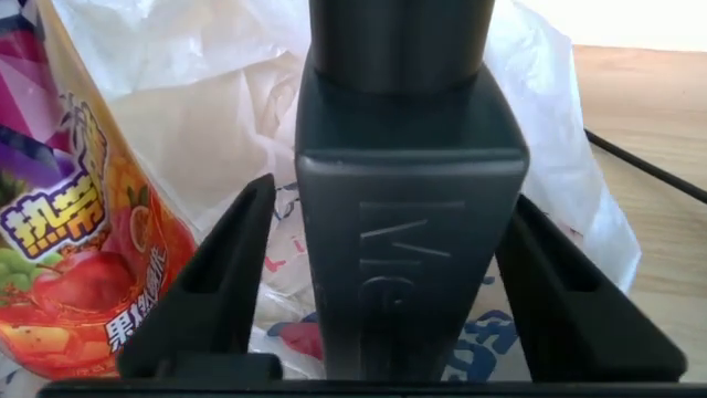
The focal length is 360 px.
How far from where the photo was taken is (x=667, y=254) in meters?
0.152

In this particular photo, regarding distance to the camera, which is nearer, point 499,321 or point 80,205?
point 80,205

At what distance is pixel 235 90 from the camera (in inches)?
7.88

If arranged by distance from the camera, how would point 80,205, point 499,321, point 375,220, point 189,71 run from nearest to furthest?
point 375,220, point 80,205, point 499,321, point 189,71

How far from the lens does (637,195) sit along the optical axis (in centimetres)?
17.7

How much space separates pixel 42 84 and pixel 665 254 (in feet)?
0.707

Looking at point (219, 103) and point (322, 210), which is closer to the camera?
point (322, 210)

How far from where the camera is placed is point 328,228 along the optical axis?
6.2 cm

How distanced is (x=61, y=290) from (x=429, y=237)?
0.290ft

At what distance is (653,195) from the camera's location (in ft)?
0.582

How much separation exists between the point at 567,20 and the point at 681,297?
0.268 meters

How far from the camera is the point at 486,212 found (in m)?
0.061

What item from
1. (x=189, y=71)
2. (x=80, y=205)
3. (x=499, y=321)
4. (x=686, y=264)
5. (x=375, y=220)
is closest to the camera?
(x=375, y=220)

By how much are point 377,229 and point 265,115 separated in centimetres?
15.6

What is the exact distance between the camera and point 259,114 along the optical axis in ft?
0.653

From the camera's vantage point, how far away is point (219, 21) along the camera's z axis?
0.167m

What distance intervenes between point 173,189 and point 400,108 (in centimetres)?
14.5

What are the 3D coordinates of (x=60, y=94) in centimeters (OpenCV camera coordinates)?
(-5.9, -2.1, 7.3)

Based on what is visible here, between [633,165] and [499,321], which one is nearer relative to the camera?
[499,321]

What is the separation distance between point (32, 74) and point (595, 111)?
11.09 inches

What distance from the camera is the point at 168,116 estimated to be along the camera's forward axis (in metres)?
0.189

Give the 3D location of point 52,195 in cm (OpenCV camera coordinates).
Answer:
(-6.3, -0.1, 7.6)

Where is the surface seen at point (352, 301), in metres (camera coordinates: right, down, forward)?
(0.000, 0.022, 0.077)
